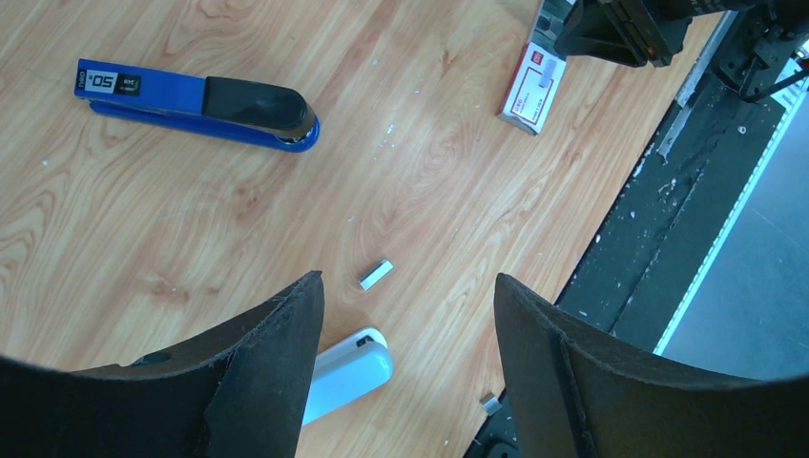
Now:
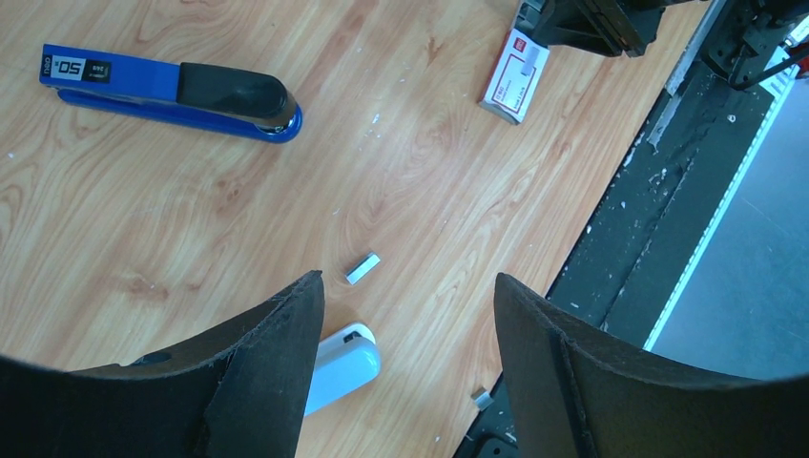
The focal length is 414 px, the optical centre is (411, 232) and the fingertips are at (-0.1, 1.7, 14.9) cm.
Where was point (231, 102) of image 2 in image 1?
[252, 114]
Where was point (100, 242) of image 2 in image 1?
[126, 246]
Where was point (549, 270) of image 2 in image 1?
[559, 278]
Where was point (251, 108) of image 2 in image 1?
[271, 120]
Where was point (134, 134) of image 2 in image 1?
[159, 142]
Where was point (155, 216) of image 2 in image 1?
[177, 221]
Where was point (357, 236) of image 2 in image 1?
[371, 243]
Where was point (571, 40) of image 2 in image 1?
[595, 50]
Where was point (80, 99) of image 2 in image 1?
[110, 110]
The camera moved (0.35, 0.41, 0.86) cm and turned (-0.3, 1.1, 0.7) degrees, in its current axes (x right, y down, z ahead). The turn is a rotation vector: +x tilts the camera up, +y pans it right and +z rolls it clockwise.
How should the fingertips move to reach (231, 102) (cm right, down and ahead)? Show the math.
In image 1: (252, 114)
Lens distortion: small
Without the rotation = (252, 114) rotated by (0.3, -1.1, -0.7) degrees = (241, 113)
Shift in y = 113 - 102 = 11 px
Pixels from centre = 113 - 232 = -119 px
Depth = (focal length * move down - pixels from centre * move ahead) / shift = (414 * 0.41 - (-119) * 0.86) / 11 = (169.74 - (-102.34)) / 11 = 272.08 / 11 = 24.7 cm
Right of the camera: about -10.9 cm
Down from the camera: about -7.9 cm
From the fingertips = (right, down, depth) - fingertips = (-10.9, -7.9, 24.7) - (-0.1, 1.7, 14.9) = (-10.8, -9.6, 9.8) cm
Is that point where the fingertips would close? no
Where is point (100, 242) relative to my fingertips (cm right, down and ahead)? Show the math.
In image 1: (126, 246)
Lens distortion: small
Without the rotation = (126, 246) rotated by (0.3, -1.1, -0.7) degrees = (114, 248)
Shift in x = 114 - 100 = 14 px
Pixels from centre = 114 - 411 = -297 px
Depth = (focal length * move right - pixels from centre * move ahead) / shift = (414 * 0.35 - (-297) * 0.86) / 14 = (144.9 - (-255.42)) / 14 = 400.32 / 14 = 28.6 cm
Right of the camera: about -21.8 cm
Down from the camera: about 0.7 cm
From the fingertips = (right, down, depth) - fingertips = (-21.8, 0.7, 28.6) - (-0.1, 1.7, 14.9) = (-21.7, -1.0, 13.7) cm
Is that point where the fingertips would close? no
